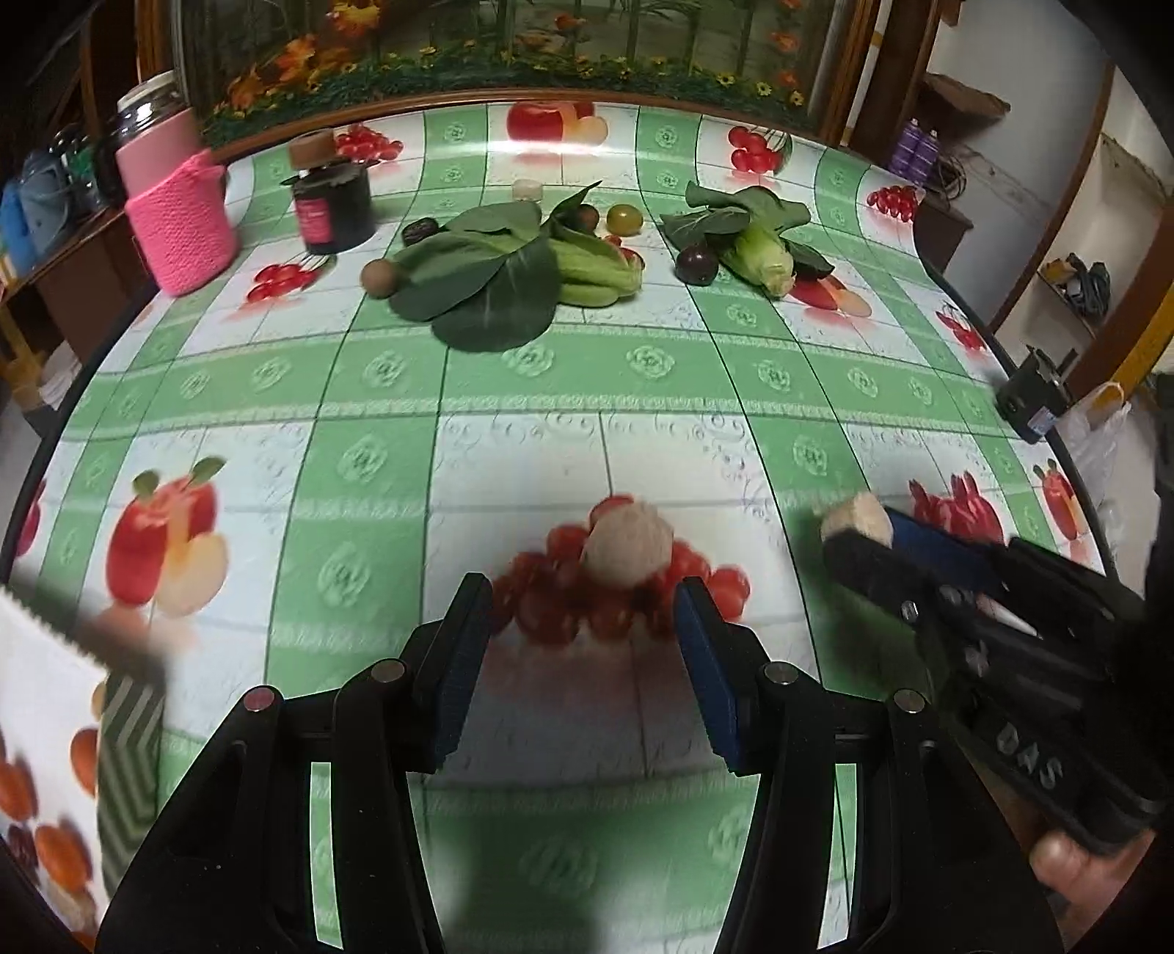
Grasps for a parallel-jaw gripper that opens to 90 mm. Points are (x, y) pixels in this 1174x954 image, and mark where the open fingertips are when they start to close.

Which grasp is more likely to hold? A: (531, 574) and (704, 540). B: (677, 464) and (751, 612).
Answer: A

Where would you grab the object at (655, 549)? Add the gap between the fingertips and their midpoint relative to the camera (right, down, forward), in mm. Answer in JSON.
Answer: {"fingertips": [[558, 530], [690, 591]], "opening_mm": 49, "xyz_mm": [14, 27, 150]}

